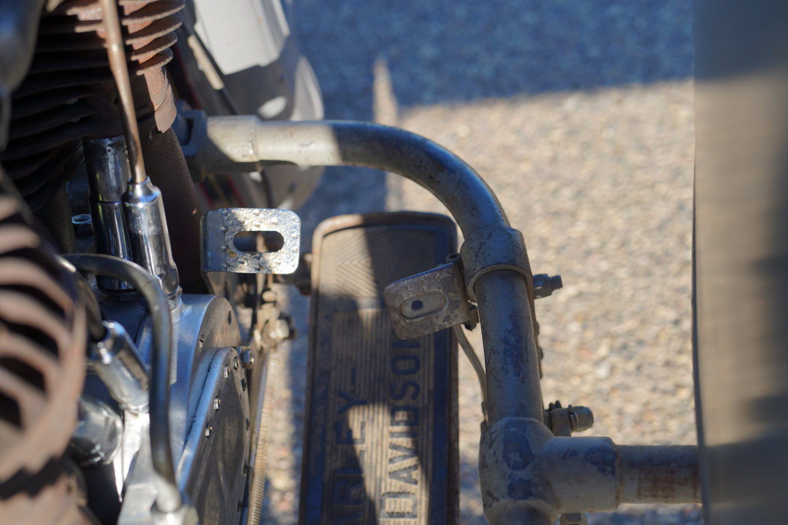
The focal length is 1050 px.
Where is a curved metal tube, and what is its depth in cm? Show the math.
Position in the image: (442, 185)
Endpoints: (246, 116), (541, 402)
Size in the image = √((541 - 246)² + (402 - 116)²) = 411 px
Actual size ≈ 28.9 cm
Distance from the camera = focal length × actual size / size in the image = 1050 × 28.9 / 411 = 73.8 cm
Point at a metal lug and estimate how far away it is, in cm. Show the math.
Position in the image: (250, 222)
Endpoints: (203, 240), (300, 240)
Size in the image = 300 - 203 = 97 px
Actual size ≈ 6.6 cm
Distance from the camera = focal length × actual size / size in the image = 1050 × 6.6 / 97 = 71.4 cm
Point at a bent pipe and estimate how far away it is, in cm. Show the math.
Position in the image: (506, 330)
Endpoints: (254, 116), (616, 503)
Size in the image = √((616 - 254)² + (503 - 116)²) = 530 px
Actual size ≈ 30.6 cm
Distance from the camera = focal length × actual size / size in the image = 1050 × 30.6 / 530 = 60.6 cm
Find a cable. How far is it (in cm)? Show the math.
Position in the image: (156, 369)
Endpoints: (123, 258), (180, 505)
Size in the image = √((180 - 123)² + (505 - 258)²) = 253 px
Actual size ≈ 13.0 cm
Distance from the camera = focal length × actual size / size in the image = 1050 × 13.0 / 253 = 54.0 cm
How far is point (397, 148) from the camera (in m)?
0.753
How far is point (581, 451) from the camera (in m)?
0.563
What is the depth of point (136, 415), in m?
0.574
